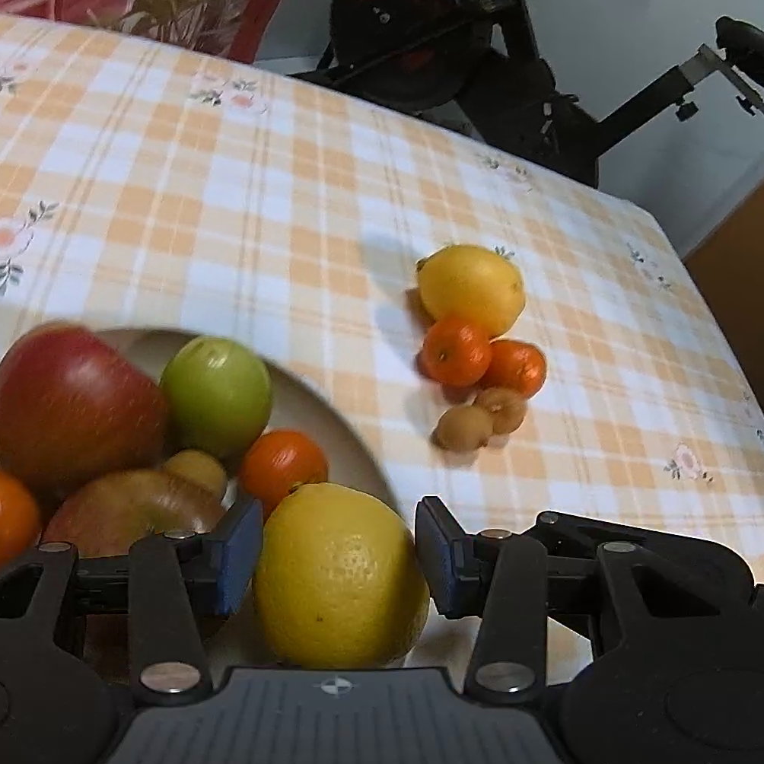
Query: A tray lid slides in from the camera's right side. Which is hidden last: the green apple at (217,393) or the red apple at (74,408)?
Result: the red apple
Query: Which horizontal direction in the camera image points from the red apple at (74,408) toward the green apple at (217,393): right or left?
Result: right
